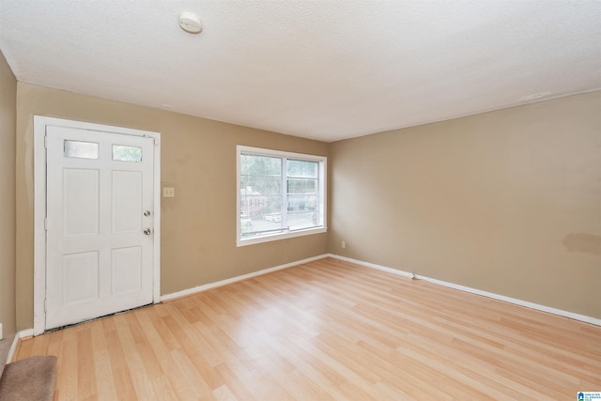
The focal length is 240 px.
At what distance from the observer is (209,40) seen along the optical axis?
1.66m

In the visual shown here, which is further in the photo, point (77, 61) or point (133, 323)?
point (133, 323)

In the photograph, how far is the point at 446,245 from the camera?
11.8ft

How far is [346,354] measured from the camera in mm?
2098

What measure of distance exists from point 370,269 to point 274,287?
1826 mm

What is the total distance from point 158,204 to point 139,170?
1.48 ft

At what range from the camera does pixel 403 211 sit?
405 centimetres

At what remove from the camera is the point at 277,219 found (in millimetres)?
4434

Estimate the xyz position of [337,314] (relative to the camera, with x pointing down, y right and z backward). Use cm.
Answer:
(132, 43, -281)

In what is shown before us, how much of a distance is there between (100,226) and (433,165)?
14.6ft

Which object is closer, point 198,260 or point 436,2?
point 436,2

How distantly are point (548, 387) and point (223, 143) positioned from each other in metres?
4.12

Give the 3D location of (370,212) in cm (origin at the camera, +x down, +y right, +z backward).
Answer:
(23, 130, -450)

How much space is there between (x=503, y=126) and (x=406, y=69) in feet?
6.53

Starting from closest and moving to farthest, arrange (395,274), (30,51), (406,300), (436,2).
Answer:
(436,2) → (30,51) → (406,300) → (395,274)

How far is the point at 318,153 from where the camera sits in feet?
16.3

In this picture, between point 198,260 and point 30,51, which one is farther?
point 198,260

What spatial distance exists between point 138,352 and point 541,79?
14.5ft

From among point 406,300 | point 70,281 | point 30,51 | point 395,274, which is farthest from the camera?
point 395,274

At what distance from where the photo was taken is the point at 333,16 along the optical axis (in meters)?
1.43

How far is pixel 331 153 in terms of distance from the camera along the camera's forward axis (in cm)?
518

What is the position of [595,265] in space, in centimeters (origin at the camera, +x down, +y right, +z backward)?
(69, 313, -257)

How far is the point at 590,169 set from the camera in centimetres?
259
